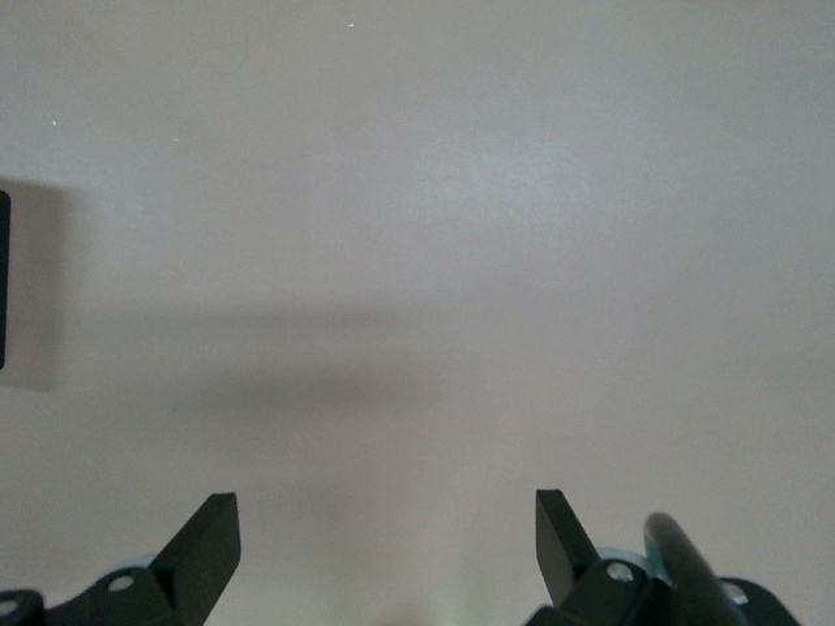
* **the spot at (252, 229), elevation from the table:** 0.0 cm
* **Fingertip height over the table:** 45.5 cm
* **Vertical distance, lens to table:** 60.8 cm
